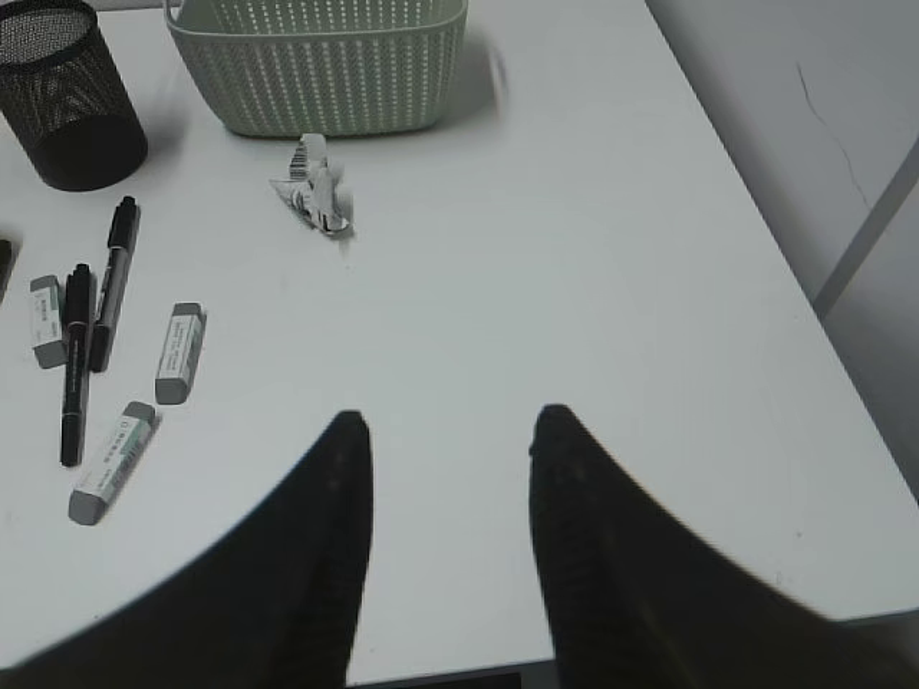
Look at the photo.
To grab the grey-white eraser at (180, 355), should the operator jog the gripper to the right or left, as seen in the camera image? left
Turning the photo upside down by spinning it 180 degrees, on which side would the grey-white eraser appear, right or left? right
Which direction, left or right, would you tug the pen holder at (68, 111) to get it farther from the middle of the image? left
